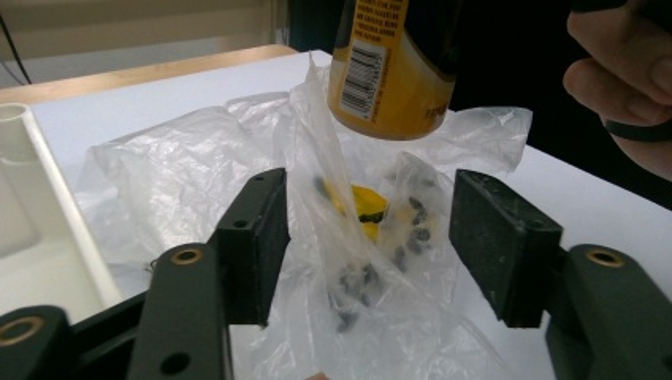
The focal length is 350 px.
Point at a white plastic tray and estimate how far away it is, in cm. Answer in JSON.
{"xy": [54, 273], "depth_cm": 19.2}
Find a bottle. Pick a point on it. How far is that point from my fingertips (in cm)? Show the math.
Where the fingertips would meet: at (366, 196), depth ~ 11.2 cm
Bottle: at (393, 59), depth ~ 13.9 cm
Ahead = object depth - fingertip depth = 13.9 - 11.2 = 2.7 cm
Right of the fingertips ~ 1.4 cm
Down from the fingertips ~ -5.5 cm
Distance = sqrt(ahead**2 + right**2 + down**2) = sqrt(2.7**2 + 1.4**2 + (-5.5)**2) = 6.3 cm
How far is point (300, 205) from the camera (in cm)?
19.1
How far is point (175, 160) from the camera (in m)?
0.20
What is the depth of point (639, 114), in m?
0.14
